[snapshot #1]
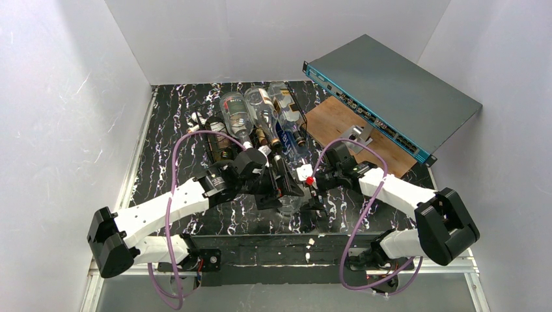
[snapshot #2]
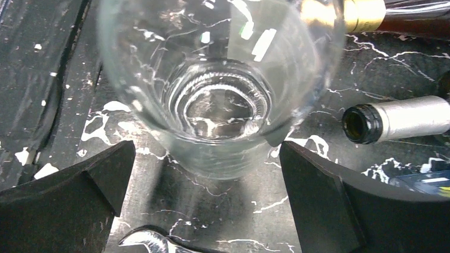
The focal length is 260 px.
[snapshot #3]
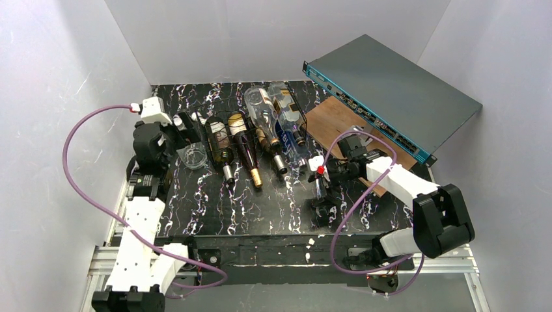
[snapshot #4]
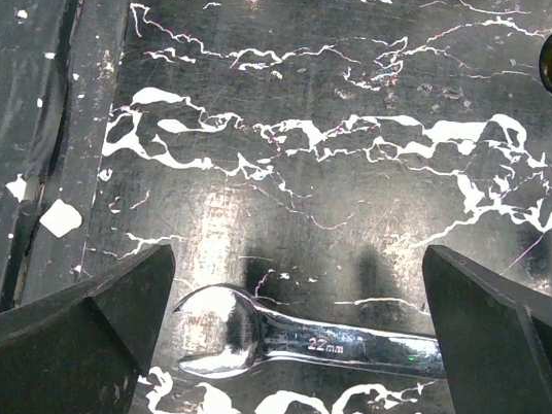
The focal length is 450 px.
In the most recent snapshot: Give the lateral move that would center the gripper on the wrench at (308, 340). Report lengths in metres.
0.005m right
